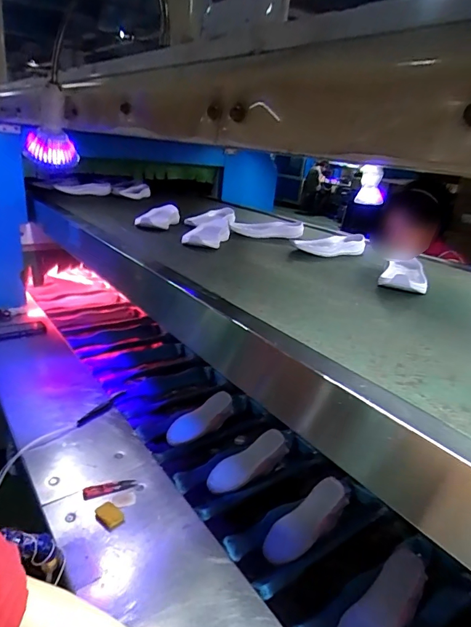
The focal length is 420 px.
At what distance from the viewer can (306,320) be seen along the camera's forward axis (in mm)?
660

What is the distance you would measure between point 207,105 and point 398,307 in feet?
1.697

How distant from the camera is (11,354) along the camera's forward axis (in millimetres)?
1403

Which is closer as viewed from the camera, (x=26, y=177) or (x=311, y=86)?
(x=311, y=86)

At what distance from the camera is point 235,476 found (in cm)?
95.2

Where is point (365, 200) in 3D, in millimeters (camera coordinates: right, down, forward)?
(458, -399, 1517)

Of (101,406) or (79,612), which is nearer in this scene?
(79,612)

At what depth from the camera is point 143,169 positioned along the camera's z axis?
182.5 centimetres

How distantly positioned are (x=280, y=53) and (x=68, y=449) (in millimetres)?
890

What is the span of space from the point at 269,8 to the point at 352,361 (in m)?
0.824

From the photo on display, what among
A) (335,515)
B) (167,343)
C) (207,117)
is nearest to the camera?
(207,117)

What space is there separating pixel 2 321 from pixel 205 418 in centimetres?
98.5

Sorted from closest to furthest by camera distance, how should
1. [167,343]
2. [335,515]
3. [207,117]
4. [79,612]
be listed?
[79,612] < [207,117] < [335,515] < [167,343]

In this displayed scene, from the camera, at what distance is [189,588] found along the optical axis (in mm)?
665

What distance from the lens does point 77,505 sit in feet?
2.609

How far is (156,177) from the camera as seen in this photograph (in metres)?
1.877

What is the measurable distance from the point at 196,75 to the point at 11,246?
146.4 centimetres

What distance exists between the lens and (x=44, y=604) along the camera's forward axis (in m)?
0.298

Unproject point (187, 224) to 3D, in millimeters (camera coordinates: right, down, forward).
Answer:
(-146, -268, 1289)

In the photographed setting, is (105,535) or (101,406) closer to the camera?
(105,535)

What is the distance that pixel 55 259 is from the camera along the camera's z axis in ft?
5.462

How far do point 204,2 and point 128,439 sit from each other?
113.2 centimetres

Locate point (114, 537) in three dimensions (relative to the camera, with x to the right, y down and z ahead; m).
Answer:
(-0.217, 0.403, 0.739)
